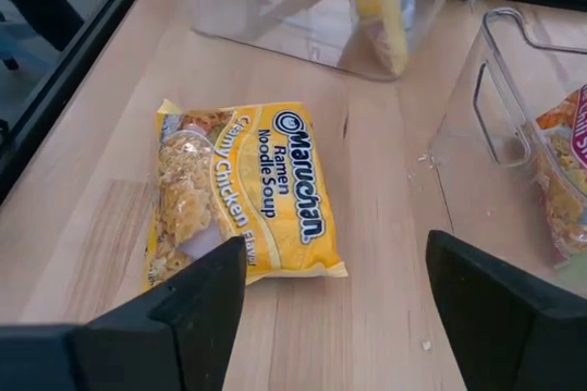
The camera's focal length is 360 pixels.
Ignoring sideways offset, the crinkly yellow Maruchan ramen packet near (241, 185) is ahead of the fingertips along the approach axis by 102 mm.
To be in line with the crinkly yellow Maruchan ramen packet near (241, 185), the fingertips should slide 44 mm to the left.
